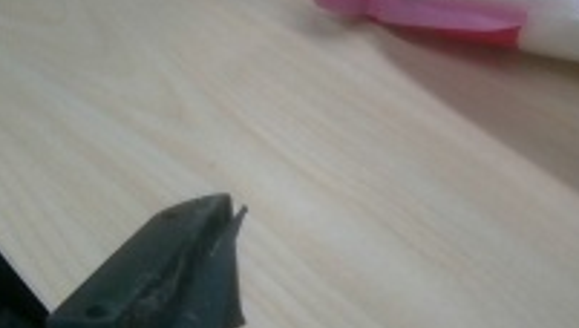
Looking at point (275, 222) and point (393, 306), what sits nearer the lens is point (393, 306).
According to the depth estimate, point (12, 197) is 0.201 m from the camera.
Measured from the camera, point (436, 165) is 0.177 m away.
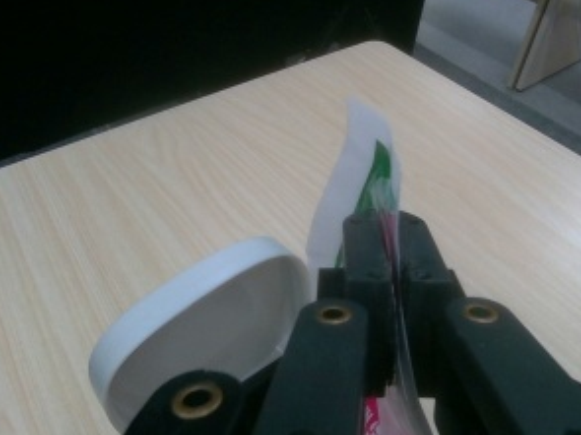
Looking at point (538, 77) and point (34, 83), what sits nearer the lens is point (34, 83).
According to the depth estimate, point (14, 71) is 0.592 m from the camera.
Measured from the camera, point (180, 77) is 0.730 m away.
